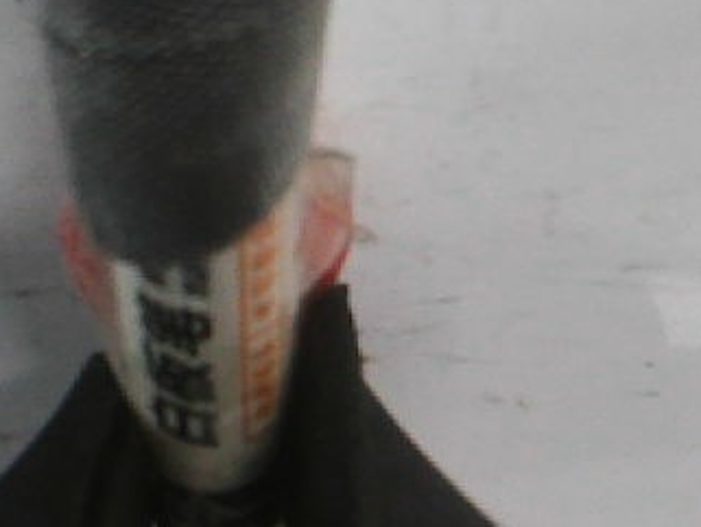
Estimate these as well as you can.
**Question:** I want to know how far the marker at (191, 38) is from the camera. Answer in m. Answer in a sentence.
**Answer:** It's 0.074 m away.

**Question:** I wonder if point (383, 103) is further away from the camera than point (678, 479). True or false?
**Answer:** false

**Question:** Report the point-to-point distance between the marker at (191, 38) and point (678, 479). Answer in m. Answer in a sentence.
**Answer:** My estimate is 0.085 m.

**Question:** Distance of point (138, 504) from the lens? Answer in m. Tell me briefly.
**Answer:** 0.098 m or so.

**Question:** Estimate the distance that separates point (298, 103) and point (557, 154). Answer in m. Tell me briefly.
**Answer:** About 0.038 m, straight-line.

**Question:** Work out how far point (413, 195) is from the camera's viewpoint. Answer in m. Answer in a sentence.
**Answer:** Its depth is about 0.115 m.

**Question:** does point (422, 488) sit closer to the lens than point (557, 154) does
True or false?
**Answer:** true

